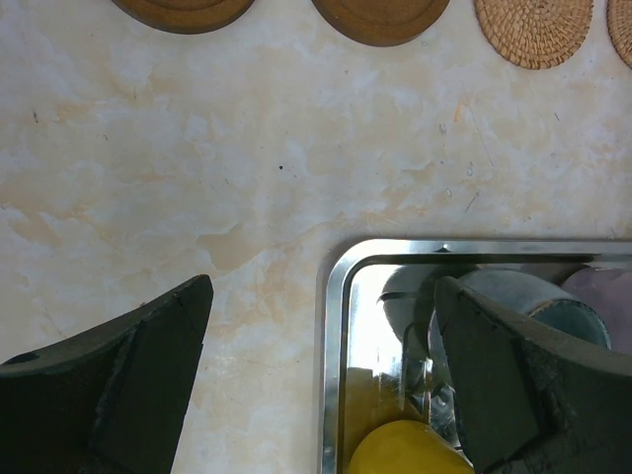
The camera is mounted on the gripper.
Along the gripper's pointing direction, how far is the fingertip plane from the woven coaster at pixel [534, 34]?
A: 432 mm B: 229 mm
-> B
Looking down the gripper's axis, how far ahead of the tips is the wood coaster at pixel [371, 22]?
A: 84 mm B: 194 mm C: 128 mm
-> B
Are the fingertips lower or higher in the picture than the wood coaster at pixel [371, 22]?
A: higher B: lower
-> B
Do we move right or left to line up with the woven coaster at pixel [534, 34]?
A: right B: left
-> A
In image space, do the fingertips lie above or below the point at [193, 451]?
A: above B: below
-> A
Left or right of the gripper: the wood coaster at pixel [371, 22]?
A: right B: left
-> A
